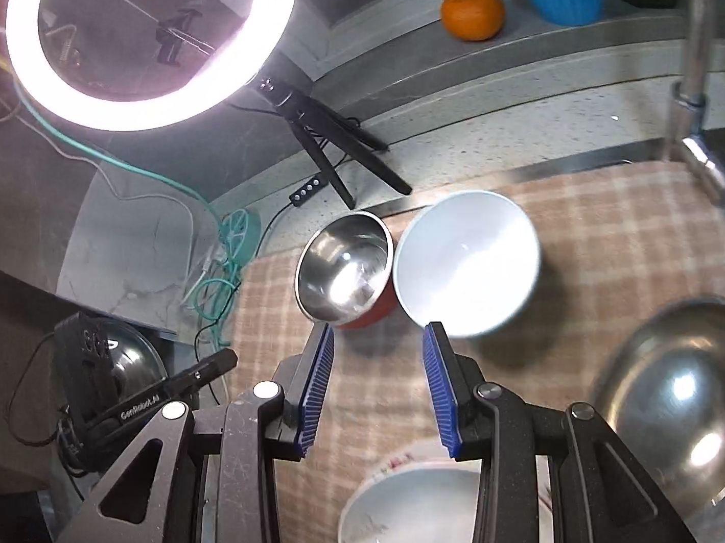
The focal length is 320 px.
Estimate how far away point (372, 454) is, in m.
0.246
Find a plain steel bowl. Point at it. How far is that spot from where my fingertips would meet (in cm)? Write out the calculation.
Where the fingertips would meet: at (380, 336), depth ≈ 12.9 cm
Plain steel bowl: at (345, 264), depth ≈ 31.0 cm
Forward = object depth - fingertip depth = 31.0 - 12.9 = 18.1 cm
Right of the fingertips ≈ -3.2 cm
Down from the fingertips ≈ -2.2 cm
Straight-line distance = √(forward² + right² + down²) = √(18.1² + (-3.2)² + (-2.2)²) = 18.5 cm
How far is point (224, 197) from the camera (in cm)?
58.3
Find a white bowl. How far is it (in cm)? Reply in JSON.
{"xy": [467, 259], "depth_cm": 21.1}
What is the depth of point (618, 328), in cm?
17.2
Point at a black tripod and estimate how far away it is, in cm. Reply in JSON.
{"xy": [305, 114], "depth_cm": 27.7}
